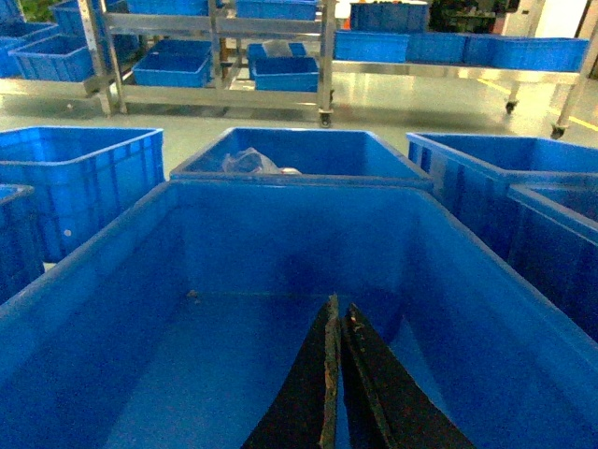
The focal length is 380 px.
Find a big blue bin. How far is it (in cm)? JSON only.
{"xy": [364, 153], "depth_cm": 90.2}
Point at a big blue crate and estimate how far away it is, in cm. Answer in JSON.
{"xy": [88, 173], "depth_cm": 58.6}
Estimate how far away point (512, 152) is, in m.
0.930
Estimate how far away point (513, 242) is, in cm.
48.0
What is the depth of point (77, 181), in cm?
55.9
